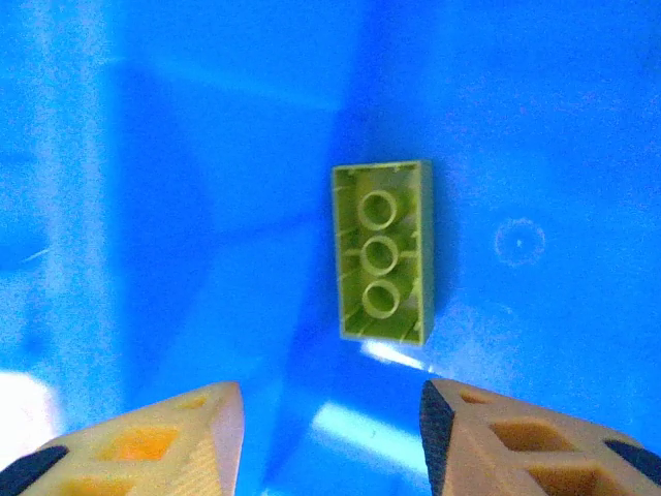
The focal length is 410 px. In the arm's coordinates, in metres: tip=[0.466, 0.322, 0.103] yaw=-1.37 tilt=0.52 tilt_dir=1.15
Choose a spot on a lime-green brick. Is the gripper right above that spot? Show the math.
Lime-green brick: at (381, 251)
Going straight down, the gripper lands at: (400, 322)
Gap right in the image ≈ -0.008 m
Gap up in the image ≈ 0.025 m
Image right, in the arm's axes = (cos(yaw), sin(yaw)) = (cos(-1.37), sin(-1.37)) = (0.199, -0.980)
Image up, in the arm's axes = (-sin(yaw), cos(yaw)) = (0.980, 0.199)
Move = gap right · image right + gap up · image up = -0.008 · (0.199, -0.980) + 0.025 · (0.980, 0.199) = (0.023, 0.013) m
New position = tip + move = (0.466, 0.322) + (0.023, 0.013) = (0.489, 0.335) m
Distance to move = √(0.023² + 0.013²) = 0.026 m
Lined up (within 0.02 m)? 0.026 ≥ 0.02, so no
